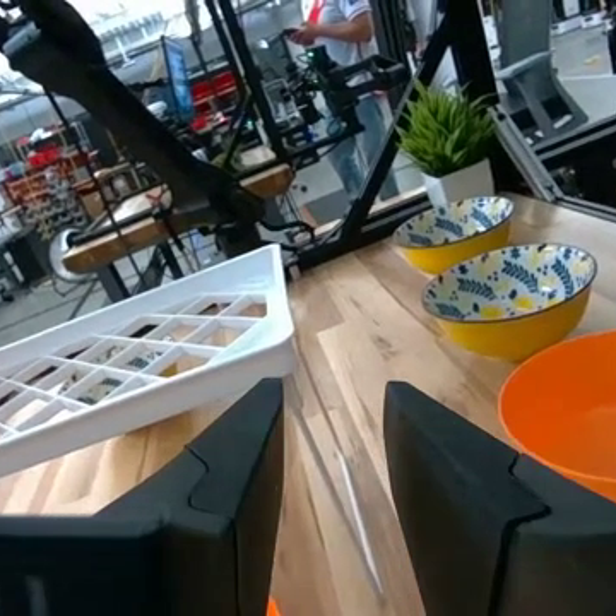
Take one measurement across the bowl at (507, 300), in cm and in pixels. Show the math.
True size ≈ 11.4 cm
Opposite edges: (447, 333), (593, 260)
Size in the image = √((593 − 447)² + (333 − 260)²) = 163 px
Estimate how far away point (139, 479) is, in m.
0.464
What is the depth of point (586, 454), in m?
0.300
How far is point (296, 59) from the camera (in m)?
2.398
